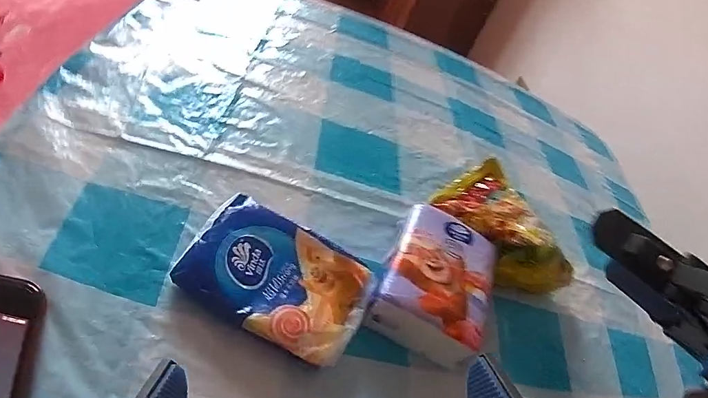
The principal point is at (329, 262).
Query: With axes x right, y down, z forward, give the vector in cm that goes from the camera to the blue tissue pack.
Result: (-2.1, 1.8, 17.2)
